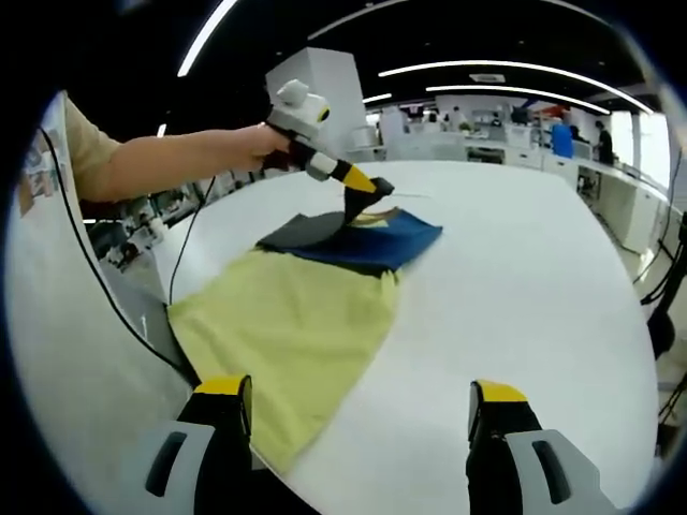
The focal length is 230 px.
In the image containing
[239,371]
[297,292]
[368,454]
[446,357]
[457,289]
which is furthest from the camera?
[297,292]

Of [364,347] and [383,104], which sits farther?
[383,104]

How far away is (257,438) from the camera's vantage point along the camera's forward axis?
12.7 cm

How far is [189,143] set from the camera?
192 mm

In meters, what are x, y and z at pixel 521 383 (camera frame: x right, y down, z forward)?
(0.127, 0.083, 0.122)

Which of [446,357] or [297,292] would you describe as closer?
[446,357]

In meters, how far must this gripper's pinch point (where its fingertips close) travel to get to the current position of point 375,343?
0.069

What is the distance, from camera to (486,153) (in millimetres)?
2989

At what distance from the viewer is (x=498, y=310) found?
0.188 metres

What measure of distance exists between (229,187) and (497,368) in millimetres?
5856

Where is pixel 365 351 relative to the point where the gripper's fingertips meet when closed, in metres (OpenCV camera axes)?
(-0.001, 0.013, 0.064)

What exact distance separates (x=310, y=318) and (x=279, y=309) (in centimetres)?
5.1

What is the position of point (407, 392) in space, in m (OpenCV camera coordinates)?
(0.040, 0.088, 0.149)

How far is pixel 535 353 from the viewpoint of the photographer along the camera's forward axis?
137 mm

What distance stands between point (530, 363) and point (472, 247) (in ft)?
0.646

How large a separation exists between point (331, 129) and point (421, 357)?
3.162m

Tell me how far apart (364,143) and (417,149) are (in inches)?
69.13

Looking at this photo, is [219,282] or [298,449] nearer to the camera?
[298,449]

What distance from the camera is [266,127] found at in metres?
0.241

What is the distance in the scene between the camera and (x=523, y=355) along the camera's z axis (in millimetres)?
140

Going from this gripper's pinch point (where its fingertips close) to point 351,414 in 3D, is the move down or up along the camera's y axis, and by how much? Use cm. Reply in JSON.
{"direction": "down", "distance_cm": 4.7}

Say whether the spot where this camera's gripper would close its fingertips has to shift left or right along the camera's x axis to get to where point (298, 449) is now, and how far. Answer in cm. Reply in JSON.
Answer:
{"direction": "left", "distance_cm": 4.9}

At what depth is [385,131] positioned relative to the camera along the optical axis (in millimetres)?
2248

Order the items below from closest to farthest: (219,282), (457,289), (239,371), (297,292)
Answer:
(239,371)
(457,289)
(297,292)
(219,282)

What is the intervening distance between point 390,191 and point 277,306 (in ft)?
0.723

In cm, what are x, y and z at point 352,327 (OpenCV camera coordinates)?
(-0.1, 5.2, 21.5)

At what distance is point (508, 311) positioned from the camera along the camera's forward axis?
18.4 centimetres
